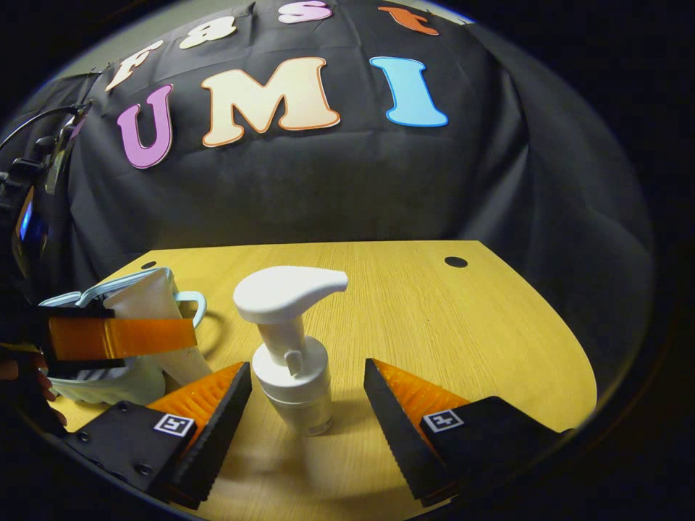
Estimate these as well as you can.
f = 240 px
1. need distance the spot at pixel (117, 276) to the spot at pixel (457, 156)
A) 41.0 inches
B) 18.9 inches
A
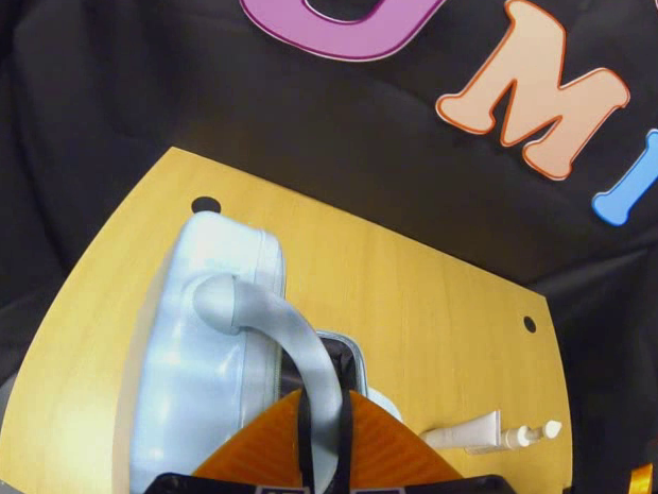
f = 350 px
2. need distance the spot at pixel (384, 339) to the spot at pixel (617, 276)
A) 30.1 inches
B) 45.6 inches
A
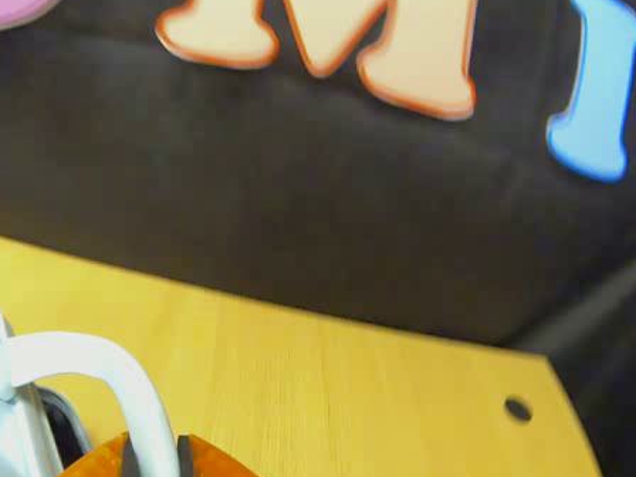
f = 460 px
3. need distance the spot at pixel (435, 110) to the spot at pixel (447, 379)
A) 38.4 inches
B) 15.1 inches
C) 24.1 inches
B
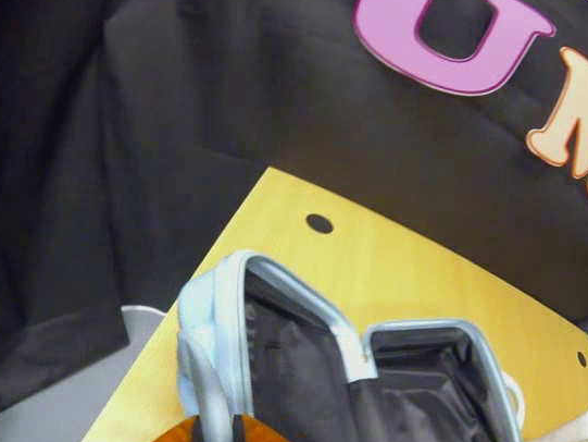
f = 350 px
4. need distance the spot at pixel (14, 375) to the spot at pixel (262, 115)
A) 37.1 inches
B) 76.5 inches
A
